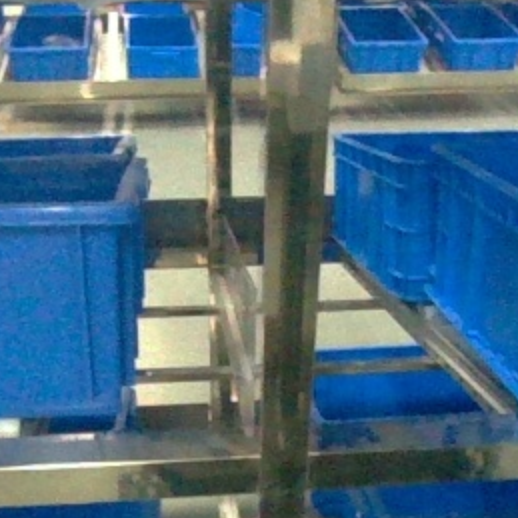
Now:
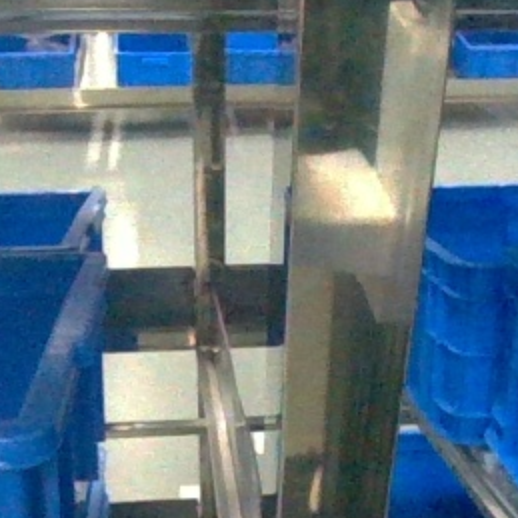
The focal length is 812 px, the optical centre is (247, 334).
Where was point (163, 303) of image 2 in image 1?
[182, 226]
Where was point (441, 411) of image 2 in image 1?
[394, 277]
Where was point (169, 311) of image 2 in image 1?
[187, 232]
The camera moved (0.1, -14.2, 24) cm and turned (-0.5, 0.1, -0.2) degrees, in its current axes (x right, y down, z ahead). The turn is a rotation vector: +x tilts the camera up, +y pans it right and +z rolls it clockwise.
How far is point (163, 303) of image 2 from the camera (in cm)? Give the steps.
In image 1: (182, 226)
Lens distortion: small
Corrected for the turn = (182, 226) rotated by (0.5, -0.1, 0.2) degrees = (181, 219)
Shift in y = 219 - 303 = -84 px
Pixels from centre = 219 - 334 = -115 px
Depth = (focal length × move down - pixels from centre × move ahead) / shift = (812 × (-14.2) - (-115) × 24) / (-84) = (-11530.4 - (-2760)) / (-84) = -8770.4 / (-84) = 104.4 cm
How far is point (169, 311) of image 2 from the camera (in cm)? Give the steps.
In image 1: (187, 232)
Lens distortion: small
Corrected for the turn = (187, 232) rotated by (0.5, -0.1, 0.2) degrees = (186, 225)
Shift in y = 225 - 311 = -86 px
Pixels from centre = 225 - 334 = -109 px
Depth = (focal length × move down - pixels from centre × move ahead) / shift = (812 × (-14.2) - (-109) × 24) / (-86) = (-11530.4 - (-2616)) / (-86) = -8914.4 / (-86) = 103.7 cm
